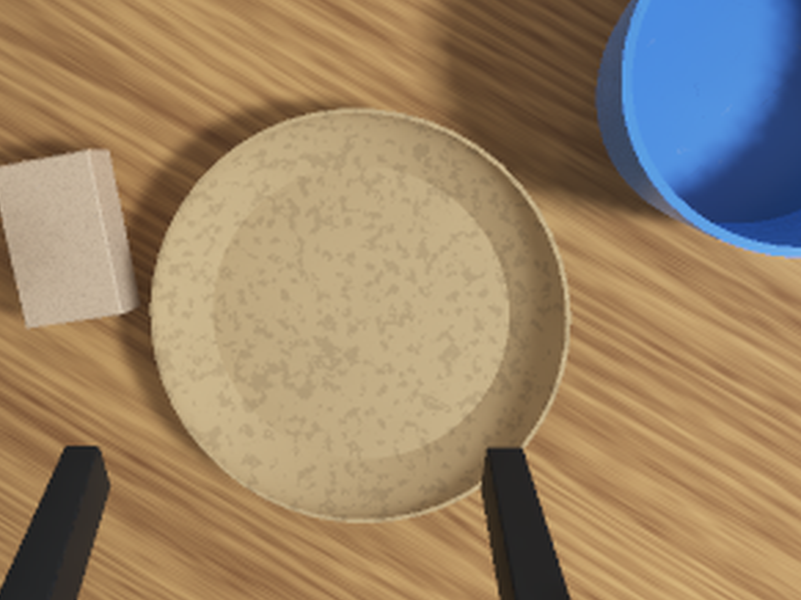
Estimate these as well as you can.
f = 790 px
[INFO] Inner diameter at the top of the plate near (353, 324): 149 millimeters
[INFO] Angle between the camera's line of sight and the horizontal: 81°
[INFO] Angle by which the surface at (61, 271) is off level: 0°
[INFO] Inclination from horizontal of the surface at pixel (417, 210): 0°
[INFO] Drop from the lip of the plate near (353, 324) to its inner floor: 16 millimeters
